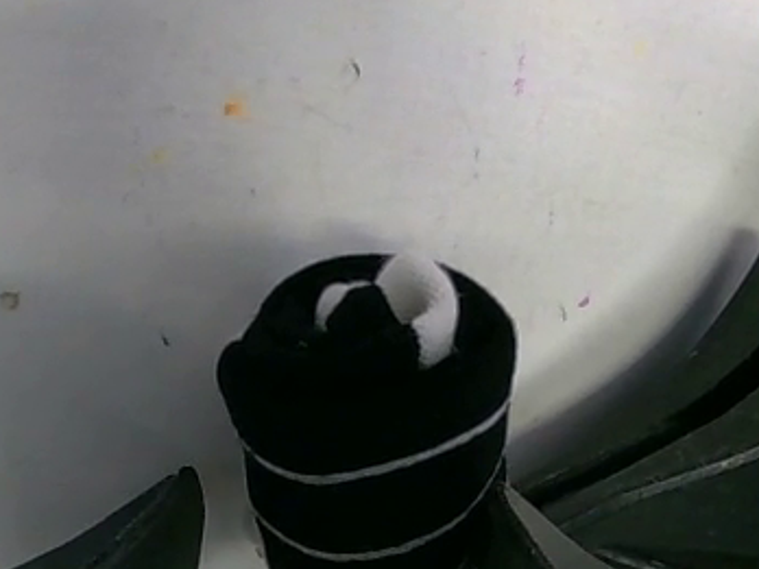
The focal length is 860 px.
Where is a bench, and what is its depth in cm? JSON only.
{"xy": [1, 86], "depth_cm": 11.0}
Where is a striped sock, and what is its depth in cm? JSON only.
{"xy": [374, 478], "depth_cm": 12.2}
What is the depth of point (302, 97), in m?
0.135
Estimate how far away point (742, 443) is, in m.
0.169
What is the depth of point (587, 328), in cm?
19.9
